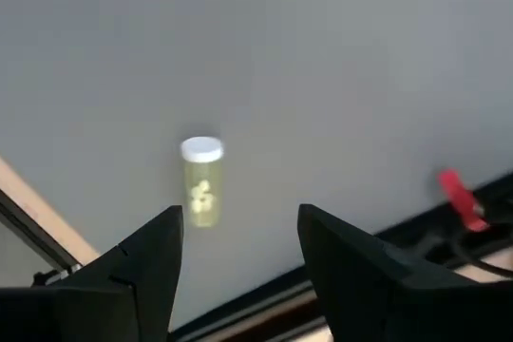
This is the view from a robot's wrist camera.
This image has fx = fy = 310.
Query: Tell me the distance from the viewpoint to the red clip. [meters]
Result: ~0.236 meters.
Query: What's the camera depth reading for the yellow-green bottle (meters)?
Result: ~0.214 meters.
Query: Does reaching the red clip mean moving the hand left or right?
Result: Right.
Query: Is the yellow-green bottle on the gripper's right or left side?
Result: Left.
